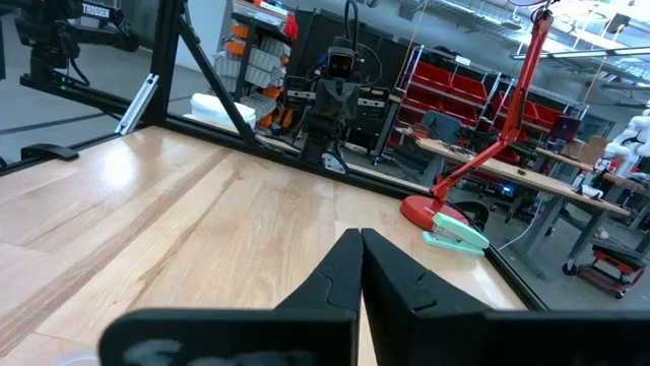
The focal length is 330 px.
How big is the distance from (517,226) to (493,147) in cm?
360.8

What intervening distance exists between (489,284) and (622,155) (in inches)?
124.50

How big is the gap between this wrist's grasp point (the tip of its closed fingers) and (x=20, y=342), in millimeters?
268

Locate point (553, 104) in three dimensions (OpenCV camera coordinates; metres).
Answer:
(3.145, -1.122, 4.537)

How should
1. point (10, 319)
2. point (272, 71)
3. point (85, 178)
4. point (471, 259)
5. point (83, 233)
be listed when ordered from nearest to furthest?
point (10, 319)
point (83, 233)
point (85, 178)
point (471, 259)
point (272, 71)

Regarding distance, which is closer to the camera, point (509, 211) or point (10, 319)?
point (10, 319)

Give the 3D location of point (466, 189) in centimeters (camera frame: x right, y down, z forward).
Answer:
(176.2, 6.1, 414.4)

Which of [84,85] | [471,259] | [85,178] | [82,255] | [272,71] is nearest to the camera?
[82,255]

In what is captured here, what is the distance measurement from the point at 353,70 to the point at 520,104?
37.8 cm

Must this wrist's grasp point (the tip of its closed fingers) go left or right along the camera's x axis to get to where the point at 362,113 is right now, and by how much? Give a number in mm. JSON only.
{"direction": "right", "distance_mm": 54}

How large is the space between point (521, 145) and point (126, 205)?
176.70 inches

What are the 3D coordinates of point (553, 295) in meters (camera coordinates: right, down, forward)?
(1.757, 0.860, 2.533)

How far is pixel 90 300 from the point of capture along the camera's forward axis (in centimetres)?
27.3

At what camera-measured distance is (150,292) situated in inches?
11.82

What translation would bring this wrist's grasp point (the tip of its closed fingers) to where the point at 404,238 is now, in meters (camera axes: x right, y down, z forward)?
(0.128, 0.077, 0.477)

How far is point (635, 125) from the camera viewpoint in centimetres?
273.7

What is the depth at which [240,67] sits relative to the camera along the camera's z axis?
2602 mm

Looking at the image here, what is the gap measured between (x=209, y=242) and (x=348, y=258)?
35.4cm

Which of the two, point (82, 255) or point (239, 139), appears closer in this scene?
point (82, 255)

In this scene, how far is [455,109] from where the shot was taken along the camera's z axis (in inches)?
165.90

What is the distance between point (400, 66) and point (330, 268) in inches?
176.13

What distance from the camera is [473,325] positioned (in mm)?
38

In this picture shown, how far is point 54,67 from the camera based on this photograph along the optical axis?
2.272ft

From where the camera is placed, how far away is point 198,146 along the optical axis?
2.242ft

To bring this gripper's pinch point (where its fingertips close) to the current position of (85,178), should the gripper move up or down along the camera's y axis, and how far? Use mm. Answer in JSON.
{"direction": "up", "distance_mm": 27}

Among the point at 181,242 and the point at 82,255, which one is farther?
the point at 181,242

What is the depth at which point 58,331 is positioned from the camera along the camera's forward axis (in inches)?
9.48
